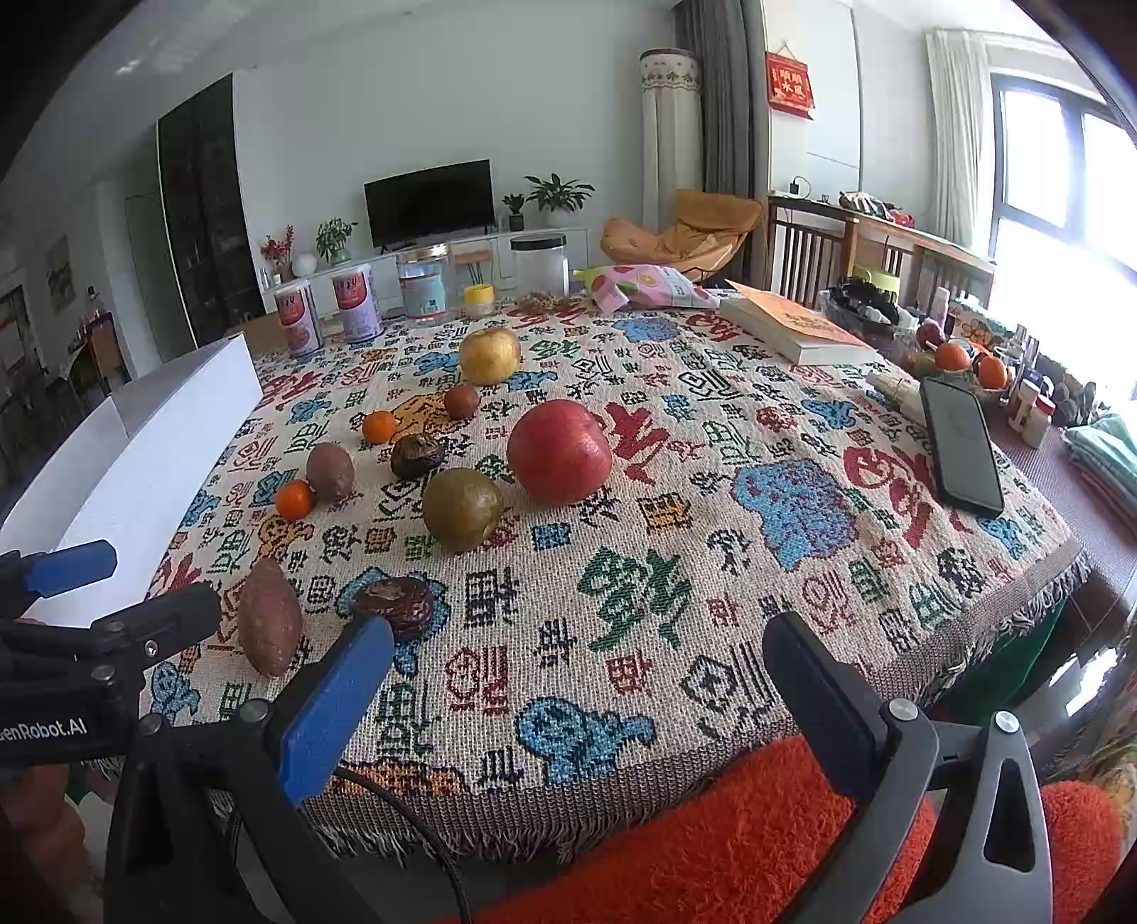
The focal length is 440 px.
Is `depth(the red pomegranate) - depth(the book)` negative or positive?
Answer:
negative
If this photo were cut into a left photo and a right photo, which one, right or left, would the book mostly fit into?
Answer:
right
If you subtract the horizontal image position of the red pomegranate from that of the book, measured from the left edge, is the result positive?
Answer:
yes
